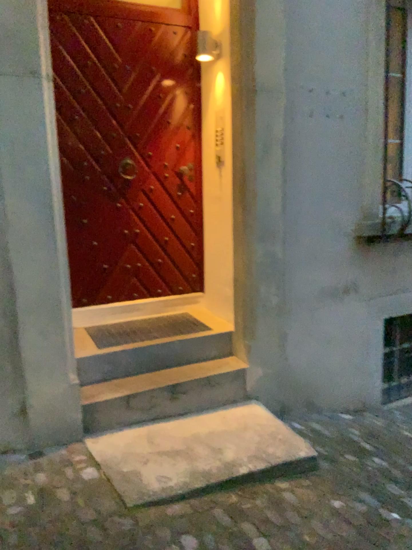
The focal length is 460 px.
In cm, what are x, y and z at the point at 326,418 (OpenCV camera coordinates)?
(86, 106, 326)

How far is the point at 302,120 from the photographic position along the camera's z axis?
2.94 meters

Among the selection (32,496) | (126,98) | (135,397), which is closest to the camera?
(32,496)

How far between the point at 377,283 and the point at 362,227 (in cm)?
47

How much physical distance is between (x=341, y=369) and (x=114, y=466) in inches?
73.4

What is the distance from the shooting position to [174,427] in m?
2.66

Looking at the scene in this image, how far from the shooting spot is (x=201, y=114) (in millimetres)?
3381

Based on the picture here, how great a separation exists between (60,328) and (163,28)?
231cm

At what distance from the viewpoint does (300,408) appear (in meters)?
3.24

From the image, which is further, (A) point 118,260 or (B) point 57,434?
(A) point 118,260

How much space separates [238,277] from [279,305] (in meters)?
0.35

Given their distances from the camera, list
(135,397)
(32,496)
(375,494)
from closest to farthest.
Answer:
(32,496)
(375,494)
(135,397)

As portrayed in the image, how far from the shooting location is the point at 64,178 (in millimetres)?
3178

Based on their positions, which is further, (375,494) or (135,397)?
(135,397)

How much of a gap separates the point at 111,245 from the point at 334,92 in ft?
6.12

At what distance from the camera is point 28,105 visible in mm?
2197

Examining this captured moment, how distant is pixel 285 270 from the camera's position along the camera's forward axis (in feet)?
9.99

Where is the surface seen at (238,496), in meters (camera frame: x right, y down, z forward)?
(0.15, 1.06, 2.14)

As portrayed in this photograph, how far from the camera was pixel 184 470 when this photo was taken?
2252 millimetres

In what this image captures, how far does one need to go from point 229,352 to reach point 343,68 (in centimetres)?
202

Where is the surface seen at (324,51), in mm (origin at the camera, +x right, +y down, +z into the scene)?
(763, -1394, 2953)

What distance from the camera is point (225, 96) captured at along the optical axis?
3018 millimetres
